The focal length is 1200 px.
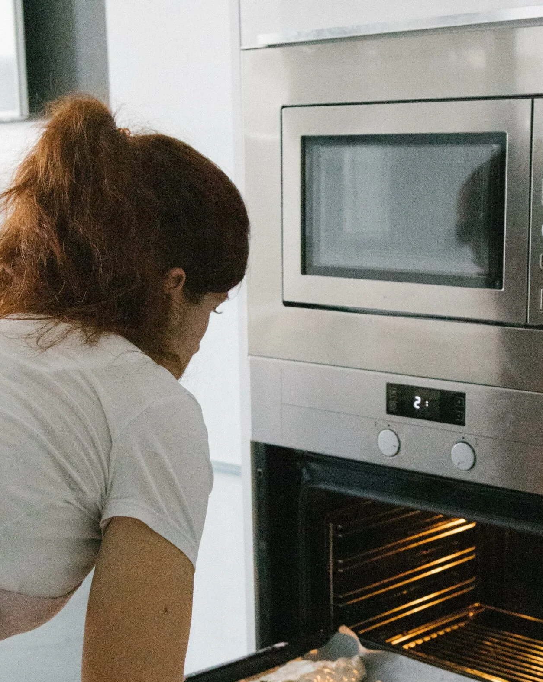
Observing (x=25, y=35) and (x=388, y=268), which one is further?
(x=25, y=35)

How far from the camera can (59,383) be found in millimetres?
1165

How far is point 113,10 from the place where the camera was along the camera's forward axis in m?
2.35

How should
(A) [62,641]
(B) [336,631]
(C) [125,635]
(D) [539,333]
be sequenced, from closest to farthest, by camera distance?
(C) [125,635]
(D) [539,333]
(B) [336,631]
(A) [62,641]

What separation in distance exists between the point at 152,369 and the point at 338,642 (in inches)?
27.6

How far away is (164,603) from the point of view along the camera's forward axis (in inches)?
45.2

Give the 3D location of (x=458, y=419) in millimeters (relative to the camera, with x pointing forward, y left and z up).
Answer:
(1516, -236, -99)

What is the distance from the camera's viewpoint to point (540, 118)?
4.54ft

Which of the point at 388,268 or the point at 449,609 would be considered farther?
the point at 449,609

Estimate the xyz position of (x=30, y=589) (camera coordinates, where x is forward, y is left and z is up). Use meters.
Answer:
(1.20, 0.24, -0.25)

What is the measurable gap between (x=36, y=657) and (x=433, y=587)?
3.48 ft

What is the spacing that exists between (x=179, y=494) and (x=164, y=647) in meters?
0.14

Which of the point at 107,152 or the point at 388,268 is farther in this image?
the point at 388,268

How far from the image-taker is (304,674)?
65.4 inches

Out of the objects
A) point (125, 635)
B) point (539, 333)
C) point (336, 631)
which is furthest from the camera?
point (336, 631)

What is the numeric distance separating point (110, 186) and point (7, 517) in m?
0.35

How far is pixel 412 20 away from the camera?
4.86ft

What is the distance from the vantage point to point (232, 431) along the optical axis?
2196 millimetres

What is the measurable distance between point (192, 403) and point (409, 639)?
81 centimetres

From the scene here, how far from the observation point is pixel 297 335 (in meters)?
1.68

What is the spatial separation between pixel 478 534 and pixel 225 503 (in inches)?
19.7

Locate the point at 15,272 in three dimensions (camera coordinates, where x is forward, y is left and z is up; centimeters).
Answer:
(127, 27, 7)

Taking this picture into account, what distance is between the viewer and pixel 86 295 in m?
1.24
